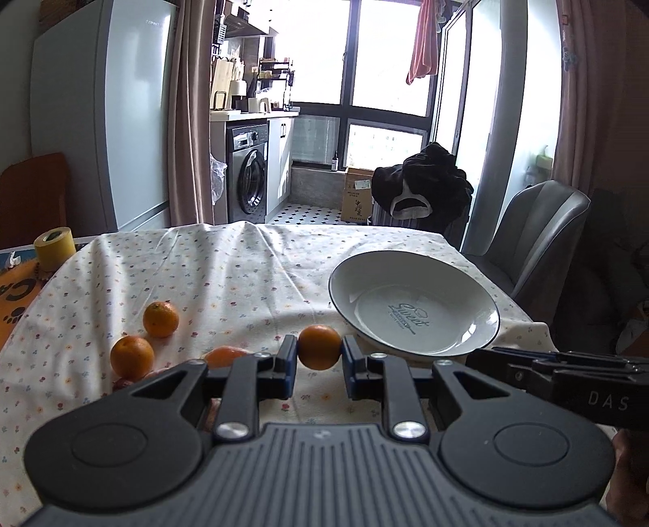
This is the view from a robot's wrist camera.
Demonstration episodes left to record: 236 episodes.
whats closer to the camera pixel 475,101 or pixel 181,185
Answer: Pixel 181,185.
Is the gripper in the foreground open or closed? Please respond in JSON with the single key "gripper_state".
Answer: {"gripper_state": "open"}
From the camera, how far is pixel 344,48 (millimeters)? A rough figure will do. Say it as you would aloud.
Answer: Two thousand two hundred thirty-two millimetres.
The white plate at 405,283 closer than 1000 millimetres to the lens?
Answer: Yep.
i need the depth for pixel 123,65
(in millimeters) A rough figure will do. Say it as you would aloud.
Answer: Six hundred thirty-nine millimetres.
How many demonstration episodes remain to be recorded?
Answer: 236 episodes
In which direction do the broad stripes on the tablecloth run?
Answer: No stripes; it has small scattered motifs.
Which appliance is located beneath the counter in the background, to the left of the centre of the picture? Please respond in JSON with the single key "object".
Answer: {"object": "washing machine"}
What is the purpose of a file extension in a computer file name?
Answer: A file extension indicates the type of file so that the computer can select a suitable program to open it.
